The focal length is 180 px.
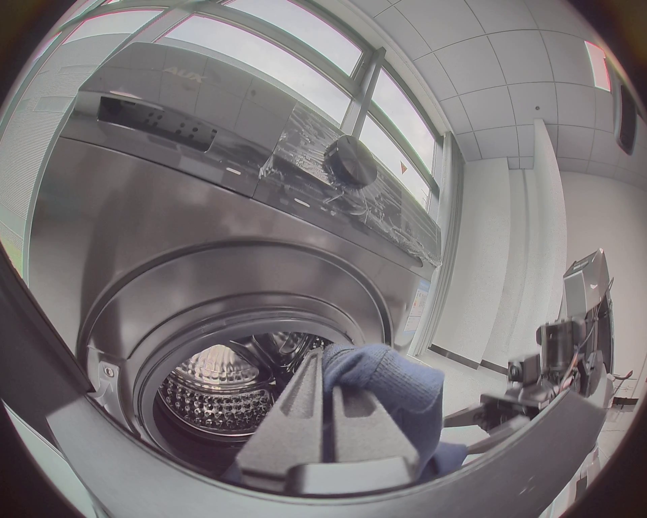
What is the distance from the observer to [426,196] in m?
1.817

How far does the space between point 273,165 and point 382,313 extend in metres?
0.241

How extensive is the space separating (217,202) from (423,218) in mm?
310

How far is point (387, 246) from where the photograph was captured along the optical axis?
227 mm

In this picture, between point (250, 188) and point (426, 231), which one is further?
point (426, 231)

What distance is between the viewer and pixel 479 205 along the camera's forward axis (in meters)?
1.783

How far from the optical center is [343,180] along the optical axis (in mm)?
166

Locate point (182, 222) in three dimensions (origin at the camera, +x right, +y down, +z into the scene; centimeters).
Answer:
(-10.3, -2.6, 10.6)

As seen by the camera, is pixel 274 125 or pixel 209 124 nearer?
pixel 209 124

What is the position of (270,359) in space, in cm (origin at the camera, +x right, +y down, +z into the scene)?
(-16.2, 31.2, 48.3)

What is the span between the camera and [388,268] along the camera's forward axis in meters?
0.238

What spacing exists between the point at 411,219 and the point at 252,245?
0.234m

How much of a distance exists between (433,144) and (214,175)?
2731 mm

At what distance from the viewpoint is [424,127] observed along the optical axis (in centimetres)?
165.5

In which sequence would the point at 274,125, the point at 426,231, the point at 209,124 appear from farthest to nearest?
1. the point at 426,231
2. the point at 274,125
3. the point at 209,124

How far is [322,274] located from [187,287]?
129 mm

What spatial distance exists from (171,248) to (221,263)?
0.041m

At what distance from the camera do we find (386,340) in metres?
0.275

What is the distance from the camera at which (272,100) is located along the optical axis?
0.123 metres

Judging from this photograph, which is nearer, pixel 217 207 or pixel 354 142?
pixel 217 207

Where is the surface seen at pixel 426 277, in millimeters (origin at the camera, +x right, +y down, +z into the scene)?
(206, 38, 318)

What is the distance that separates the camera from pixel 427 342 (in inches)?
69.26

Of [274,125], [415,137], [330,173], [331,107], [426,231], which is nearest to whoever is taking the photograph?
[274,125]
